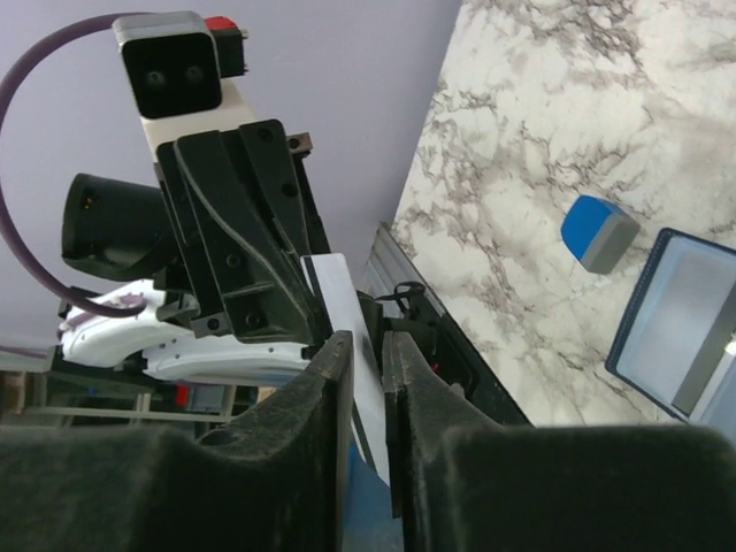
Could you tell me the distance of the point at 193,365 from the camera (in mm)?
538

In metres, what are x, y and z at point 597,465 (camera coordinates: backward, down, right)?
(-0.031, 0.012, 0.015)

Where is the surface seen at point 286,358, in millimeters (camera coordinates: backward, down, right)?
(-534, 87, -85)

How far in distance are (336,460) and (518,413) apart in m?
0.368

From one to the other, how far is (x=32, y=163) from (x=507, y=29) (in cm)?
61.3

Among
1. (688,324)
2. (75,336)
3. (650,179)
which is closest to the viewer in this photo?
(688,324)

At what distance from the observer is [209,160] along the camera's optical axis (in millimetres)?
231

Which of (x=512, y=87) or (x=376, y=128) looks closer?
(x=512, y=87)

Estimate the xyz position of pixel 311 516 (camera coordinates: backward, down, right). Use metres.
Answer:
(-0.070, 0.034, -0.008)

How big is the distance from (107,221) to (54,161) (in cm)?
46.5

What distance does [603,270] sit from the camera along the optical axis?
348 millimetres

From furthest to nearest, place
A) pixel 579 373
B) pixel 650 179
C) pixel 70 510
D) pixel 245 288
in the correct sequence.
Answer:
pixel 579 373 > pixel 650 179 > pixel 245 288 > pixel 70 510

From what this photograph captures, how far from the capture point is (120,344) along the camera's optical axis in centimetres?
47.7

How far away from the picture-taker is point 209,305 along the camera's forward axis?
25.6 cm

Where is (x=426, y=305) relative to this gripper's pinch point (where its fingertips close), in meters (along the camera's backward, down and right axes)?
(-0.456, 0.016, 0.070)

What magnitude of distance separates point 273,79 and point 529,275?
455 millimetres

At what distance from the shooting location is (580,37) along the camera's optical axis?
1.367ft

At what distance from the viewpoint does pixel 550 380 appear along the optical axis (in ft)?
1.296

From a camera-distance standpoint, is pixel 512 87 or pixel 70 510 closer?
pixel 70 510

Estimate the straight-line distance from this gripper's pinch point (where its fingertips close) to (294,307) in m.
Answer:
0.052

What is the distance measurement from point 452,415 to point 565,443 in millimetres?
51

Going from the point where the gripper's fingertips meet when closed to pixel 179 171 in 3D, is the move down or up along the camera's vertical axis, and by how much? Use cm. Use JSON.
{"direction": "up", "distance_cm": 6.8}

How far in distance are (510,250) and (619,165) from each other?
13.7 cm

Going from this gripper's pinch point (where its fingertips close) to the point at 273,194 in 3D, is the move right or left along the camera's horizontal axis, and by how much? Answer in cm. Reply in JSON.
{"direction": "left", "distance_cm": 4.4}

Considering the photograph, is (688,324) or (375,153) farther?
(375,153)

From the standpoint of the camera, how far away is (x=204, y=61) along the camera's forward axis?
24.3cm

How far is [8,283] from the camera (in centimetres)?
72.1
